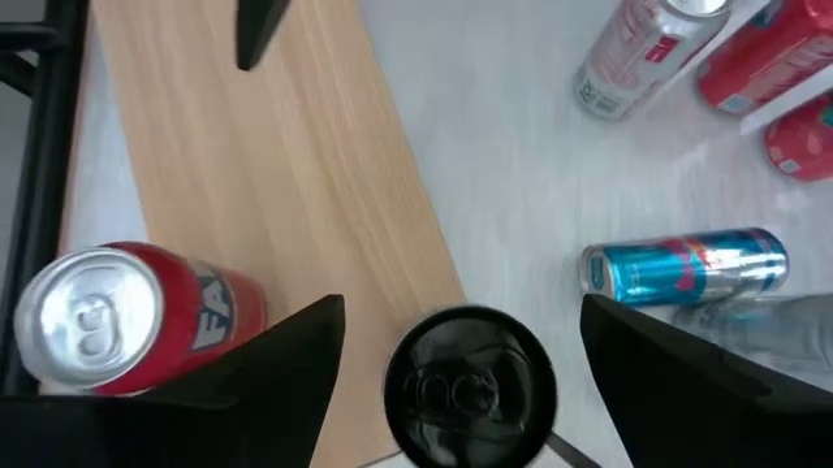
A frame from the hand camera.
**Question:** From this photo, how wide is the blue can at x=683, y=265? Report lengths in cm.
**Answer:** 5.1cm.

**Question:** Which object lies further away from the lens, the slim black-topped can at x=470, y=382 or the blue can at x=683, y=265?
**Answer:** The blue can.

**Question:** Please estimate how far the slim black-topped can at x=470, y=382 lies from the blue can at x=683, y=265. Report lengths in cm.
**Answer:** 24.1cm.

